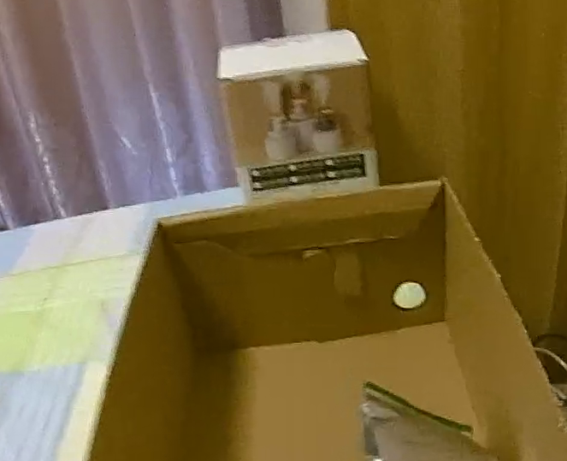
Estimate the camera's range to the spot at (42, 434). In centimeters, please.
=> 46.4 cm.
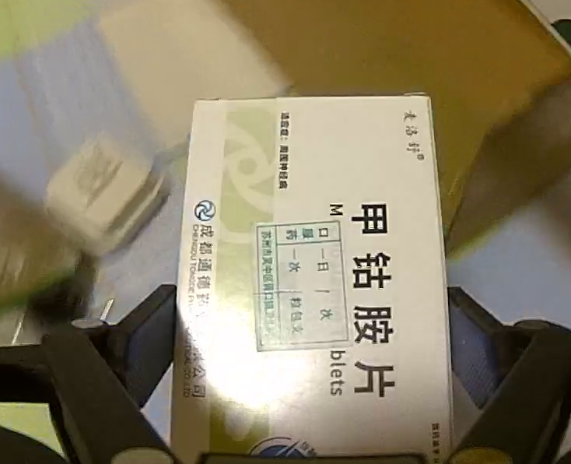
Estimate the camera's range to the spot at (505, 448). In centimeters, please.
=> 6.6 cm.
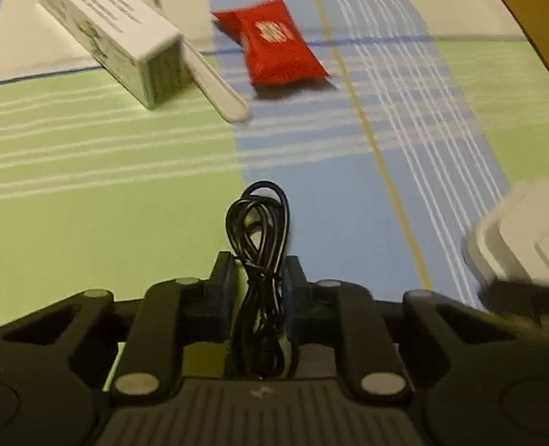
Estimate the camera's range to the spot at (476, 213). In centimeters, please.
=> 20.5 cm.
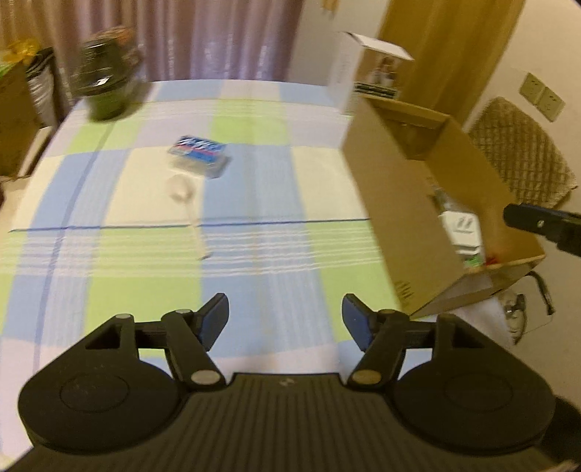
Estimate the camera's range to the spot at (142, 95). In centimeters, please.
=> 51.3 cm.
